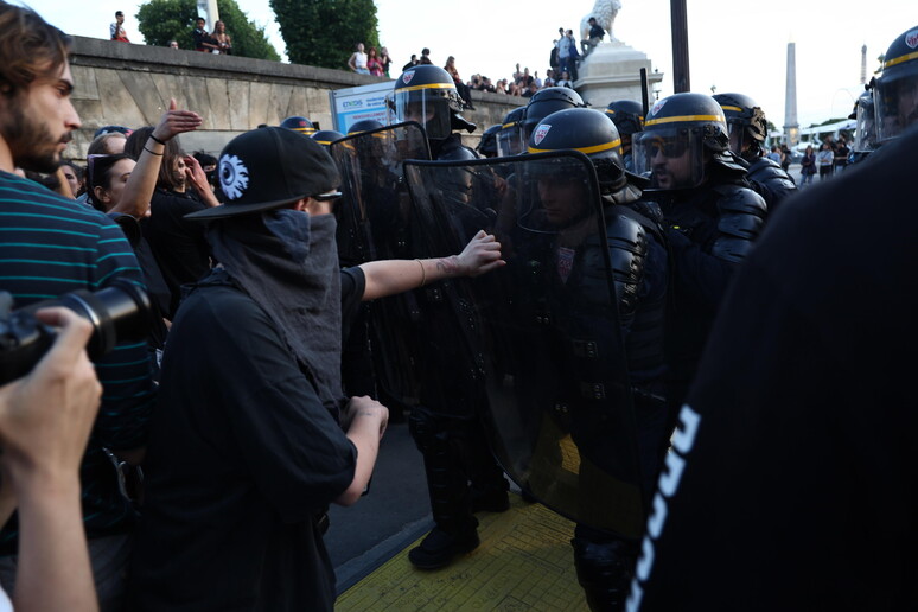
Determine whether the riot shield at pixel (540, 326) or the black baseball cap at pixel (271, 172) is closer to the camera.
Of the black baseball cap at pixel (271, 172) and the riot shield at pixel (540, 326), the one nearer the lens is the black baseball cap.
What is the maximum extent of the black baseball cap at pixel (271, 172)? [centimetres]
Along its longest axis, the black baseball cap at pixel (271, 172) measures 29.6 cm.
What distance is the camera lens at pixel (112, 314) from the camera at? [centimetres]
In this image, the depth of the camera lens at pixel (112, 314) is roughly 112.2 cm.
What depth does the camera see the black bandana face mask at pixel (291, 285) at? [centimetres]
In this image, the depth of the black bandana face mask at pixel (291, 285) is roughly 156.4 cm.
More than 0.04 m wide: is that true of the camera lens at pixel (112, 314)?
Yes
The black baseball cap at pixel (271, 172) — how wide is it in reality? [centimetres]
Measured across, the black baseball cap at pixel (271, 172) comes to 15.0 cm.
